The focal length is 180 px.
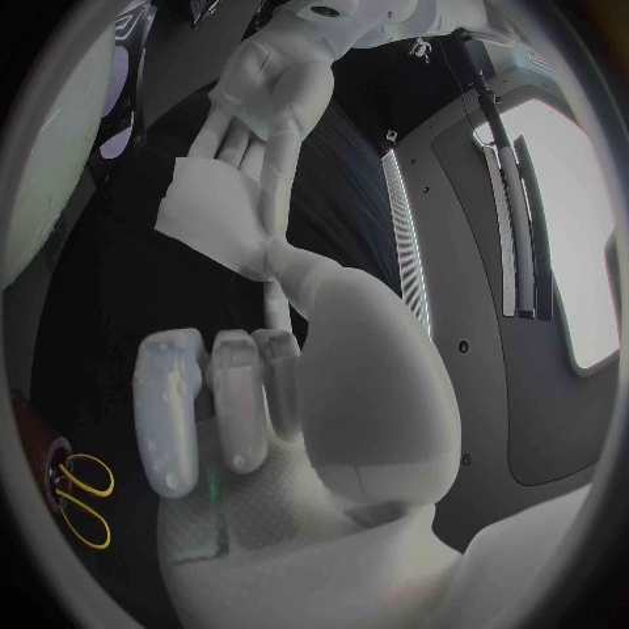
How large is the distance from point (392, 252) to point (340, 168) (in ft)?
2.628

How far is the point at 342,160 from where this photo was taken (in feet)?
4.426

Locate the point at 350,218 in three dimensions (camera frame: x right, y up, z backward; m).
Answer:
(0.292, 0.559, -1.191)

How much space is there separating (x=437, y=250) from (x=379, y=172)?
131.4cm

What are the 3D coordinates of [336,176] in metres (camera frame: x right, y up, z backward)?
(0.200, 0.860, -1.206)

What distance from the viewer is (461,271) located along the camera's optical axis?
3.497ft

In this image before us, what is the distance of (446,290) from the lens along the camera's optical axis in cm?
115.4

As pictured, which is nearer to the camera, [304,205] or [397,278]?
[304,205]

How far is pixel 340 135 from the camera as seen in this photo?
1.481m

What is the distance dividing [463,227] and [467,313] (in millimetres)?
619

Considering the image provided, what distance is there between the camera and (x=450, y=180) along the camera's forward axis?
1238mm

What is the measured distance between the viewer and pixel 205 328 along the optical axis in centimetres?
49.3

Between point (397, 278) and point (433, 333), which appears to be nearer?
point (433, 333)

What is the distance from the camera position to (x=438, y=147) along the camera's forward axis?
1.386 metres

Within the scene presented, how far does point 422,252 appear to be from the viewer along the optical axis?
140.6 cm

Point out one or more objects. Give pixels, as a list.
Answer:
- scissors [84, 492]
- mask [216, 216]

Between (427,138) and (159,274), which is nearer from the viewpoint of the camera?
(159,274)

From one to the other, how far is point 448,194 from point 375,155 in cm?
137.5
